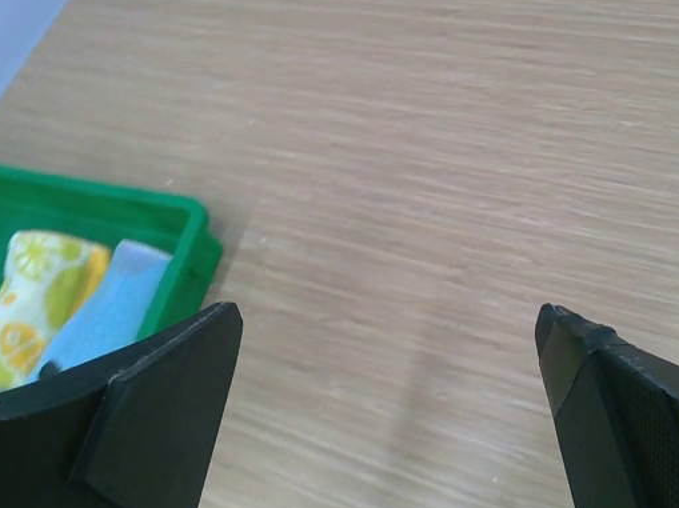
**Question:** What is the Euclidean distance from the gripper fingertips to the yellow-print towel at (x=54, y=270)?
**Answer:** 0.377 metres

